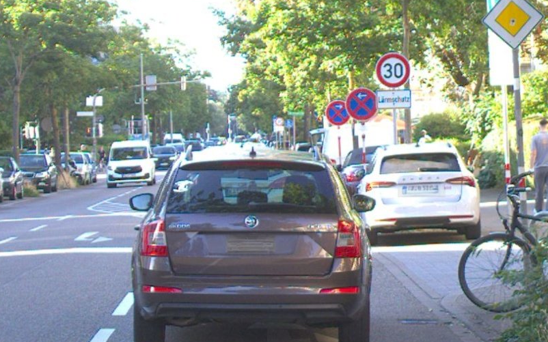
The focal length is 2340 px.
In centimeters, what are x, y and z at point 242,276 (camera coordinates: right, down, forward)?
(-22, 71, 1592)

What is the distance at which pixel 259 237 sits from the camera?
15915mm

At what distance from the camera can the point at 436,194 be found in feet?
111

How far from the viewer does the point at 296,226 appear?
629 inches

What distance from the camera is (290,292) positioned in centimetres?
1585

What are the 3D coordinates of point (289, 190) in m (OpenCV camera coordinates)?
(0.10, 0.14, 16.14)

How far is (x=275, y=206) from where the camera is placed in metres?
15.9

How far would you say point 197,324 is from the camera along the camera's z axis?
53.1 feet

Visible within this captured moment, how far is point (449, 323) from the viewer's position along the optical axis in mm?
20001

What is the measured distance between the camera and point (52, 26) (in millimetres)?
77459

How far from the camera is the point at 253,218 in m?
15.9
